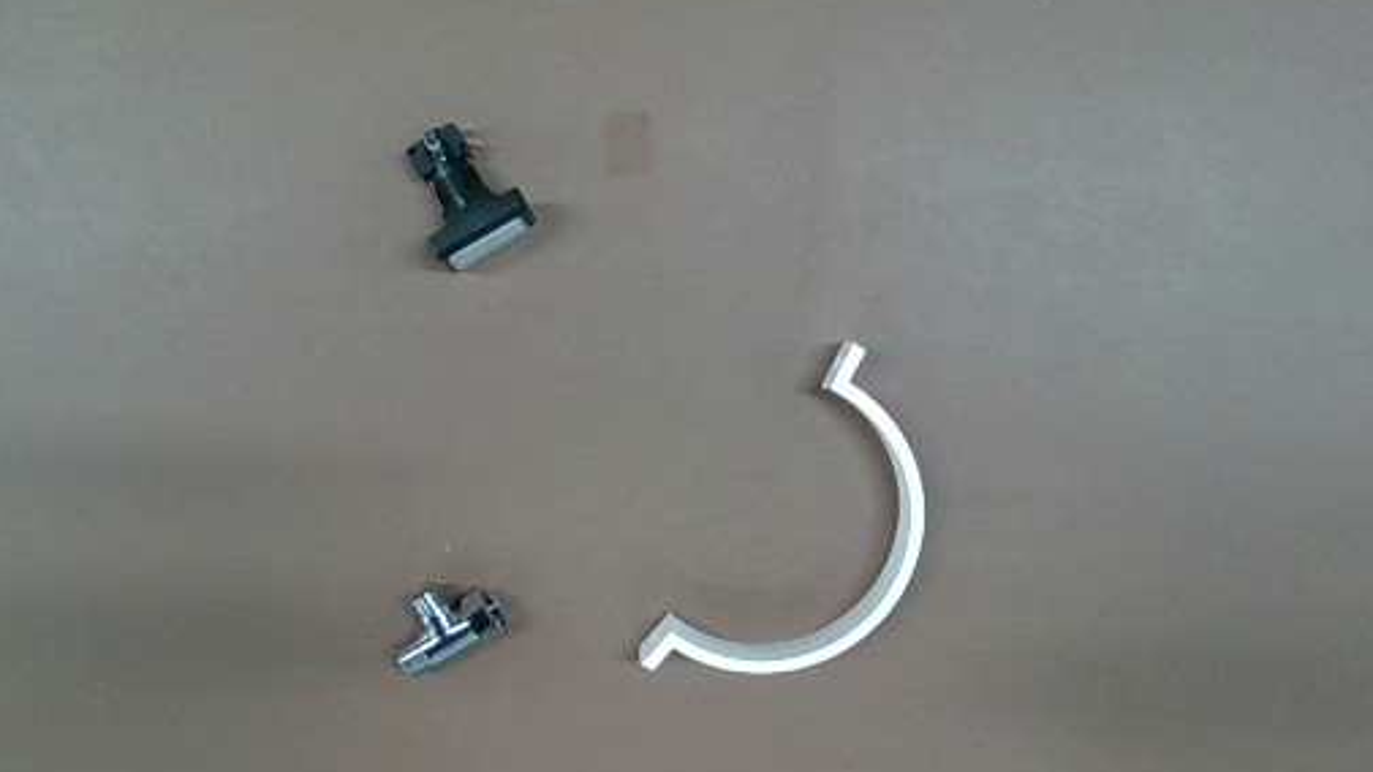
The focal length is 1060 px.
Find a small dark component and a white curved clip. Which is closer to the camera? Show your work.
Small dark component: at (485, 221), depth ≈ 49.1 cm
White curved clip: at (672, 637), depth ≈ 54.0 cm
Depths: 49.1 < 54.0
Answer: small dark component
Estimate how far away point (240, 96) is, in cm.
51.1
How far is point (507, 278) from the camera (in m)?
0.525
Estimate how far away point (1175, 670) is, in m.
0.558
